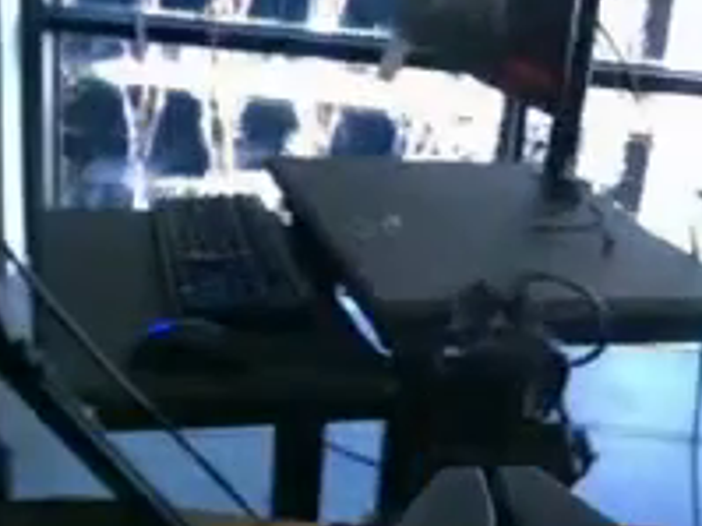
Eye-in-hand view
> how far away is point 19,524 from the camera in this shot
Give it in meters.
0.92 meters
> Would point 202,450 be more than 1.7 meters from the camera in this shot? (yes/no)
no
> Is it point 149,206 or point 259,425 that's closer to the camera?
point 259,425
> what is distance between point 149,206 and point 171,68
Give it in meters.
2.02 meters
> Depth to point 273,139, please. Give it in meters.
3.48 meters
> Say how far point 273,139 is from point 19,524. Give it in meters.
2.62 meters
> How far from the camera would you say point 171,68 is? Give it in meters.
3.49 meters
